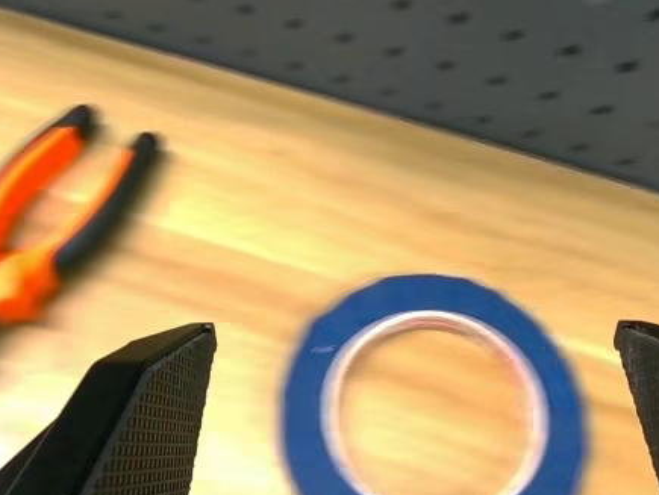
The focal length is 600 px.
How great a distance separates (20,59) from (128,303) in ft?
0.483

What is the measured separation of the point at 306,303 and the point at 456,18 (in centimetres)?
12.9

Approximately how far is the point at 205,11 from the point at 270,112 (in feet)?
0.171

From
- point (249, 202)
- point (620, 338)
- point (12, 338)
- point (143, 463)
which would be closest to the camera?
point (143, 463)

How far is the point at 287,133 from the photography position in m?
0.285

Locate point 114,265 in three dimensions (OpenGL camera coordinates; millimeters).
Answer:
(-84, -7, -237)

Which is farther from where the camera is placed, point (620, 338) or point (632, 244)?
point (632, 244)

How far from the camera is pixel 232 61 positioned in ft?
0.968

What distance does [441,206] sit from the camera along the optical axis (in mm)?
268

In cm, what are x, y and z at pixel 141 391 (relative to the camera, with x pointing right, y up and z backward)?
(-2.3, -1.7, -7.2)

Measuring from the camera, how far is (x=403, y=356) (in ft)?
0.747

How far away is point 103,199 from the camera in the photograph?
24.0 centimetres

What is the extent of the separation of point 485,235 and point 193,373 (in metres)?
0.194

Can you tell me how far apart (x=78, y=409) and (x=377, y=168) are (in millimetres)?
221

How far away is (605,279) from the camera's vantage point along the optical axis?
0.833 ft

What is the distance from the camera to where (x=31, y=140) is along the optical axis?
256 millimetres

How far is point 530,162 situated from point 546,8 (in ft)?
0.256

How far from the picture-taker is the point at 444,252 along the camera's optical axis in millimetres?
254

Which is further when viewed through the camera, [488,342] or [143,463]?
[488,342]

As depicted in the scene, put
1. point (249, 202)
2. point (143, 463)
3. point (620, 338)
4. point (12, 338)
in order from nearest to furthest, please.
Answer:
point (143, 463)
point (620, 338)
point (12, 338)
point (249, 202)

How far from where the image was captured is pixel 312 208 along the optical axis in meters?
0.262

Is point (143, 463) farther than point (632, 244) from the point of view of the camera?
No

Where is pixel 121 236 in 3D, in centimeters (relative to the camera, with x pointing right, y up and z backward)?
(-8.4, 0.4, -24.6)
